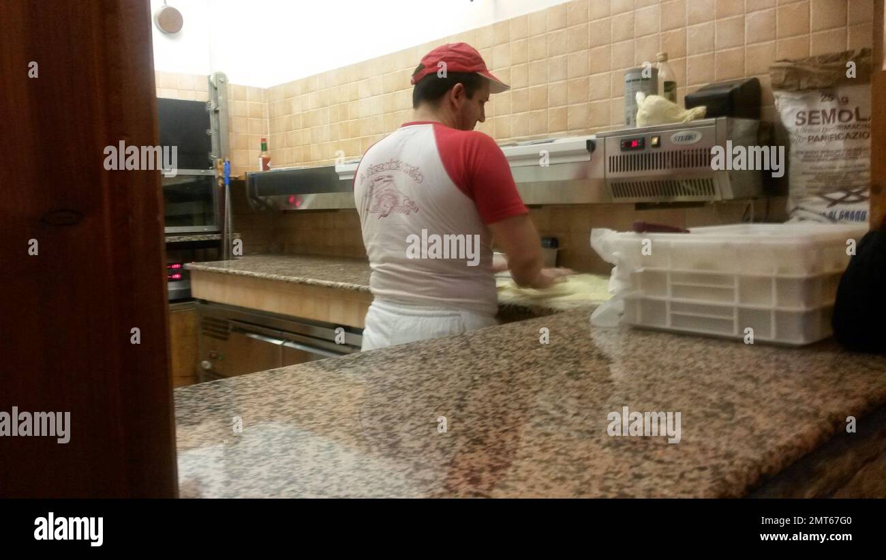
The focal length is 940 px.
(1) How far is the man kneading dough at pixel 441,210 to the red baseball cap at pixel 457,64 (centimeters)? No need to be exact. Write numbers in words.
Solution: forty-eight centimetres
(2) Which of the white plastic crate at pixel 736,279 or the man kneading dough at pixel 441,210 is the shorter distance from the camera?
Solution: the white plastic crate
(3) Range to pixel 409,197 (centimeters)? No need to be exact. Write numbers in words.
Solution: two hundred sixty-four centimetres
